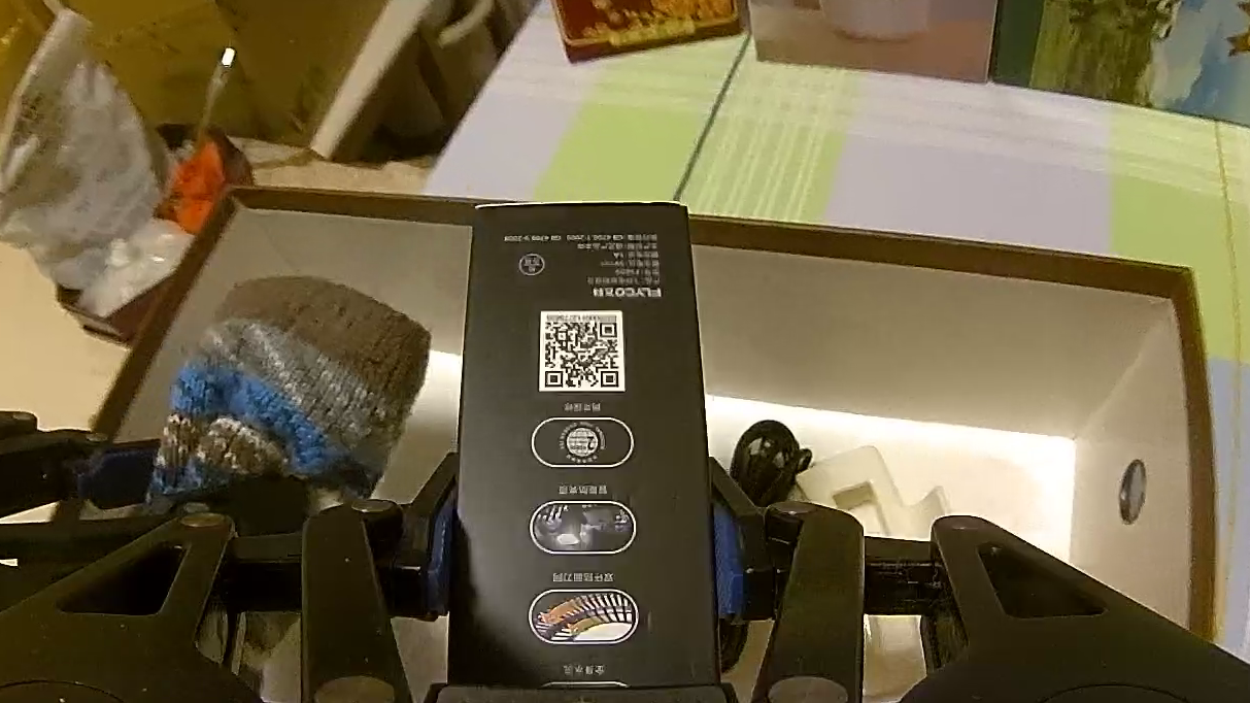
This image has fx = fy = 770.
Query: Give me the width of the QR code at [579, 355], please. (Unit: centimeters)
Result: 1.4 centimeters.
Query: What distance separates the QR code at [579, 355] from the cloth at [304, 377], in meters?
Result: 0.111 meters.
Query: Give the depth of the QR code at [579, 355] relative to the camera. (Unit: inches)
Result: 4.9 inches.
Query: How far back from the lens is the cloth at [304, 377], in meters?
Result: 0.203 meters.
